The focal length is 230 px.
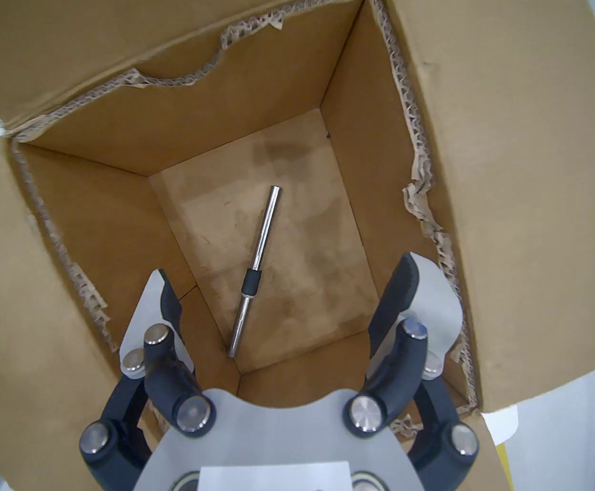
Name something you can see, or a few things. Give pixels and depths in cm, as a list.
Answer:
- single metal rod (250,282): 28.2 cm

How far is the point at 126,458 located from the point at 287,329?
264mm

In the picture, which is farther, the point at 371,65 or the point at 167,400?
the point at 371,65

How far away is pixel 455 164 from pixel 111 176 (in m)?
0.278

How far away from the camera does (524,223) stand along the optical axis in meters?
0.147

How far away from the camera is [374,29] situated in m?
0.130

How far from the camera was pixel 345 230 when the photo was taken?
11.73 inches

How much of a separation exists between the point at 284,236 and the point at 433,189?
0.596ft

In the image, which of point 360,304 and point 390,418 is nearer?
point 390,418

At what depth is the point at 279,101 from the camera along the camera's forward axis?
0.216 m

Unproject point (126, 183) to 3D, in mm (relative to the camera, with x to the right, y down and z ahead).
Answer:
(-173, -60, 225)

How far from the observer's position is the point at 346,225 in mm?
297

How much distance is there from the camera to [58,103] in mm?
117

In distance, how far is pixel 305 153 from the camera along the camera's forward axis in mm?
278

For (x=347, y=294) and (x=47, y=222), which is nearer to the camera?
(x=47, y=222)

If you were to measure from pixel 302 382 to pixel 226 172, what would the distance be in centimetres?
26.4

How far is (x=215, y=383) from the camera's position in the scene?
252 mm

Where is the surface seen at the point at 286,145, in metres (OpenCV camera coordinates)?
(-0.014, -0.115, 0.275)
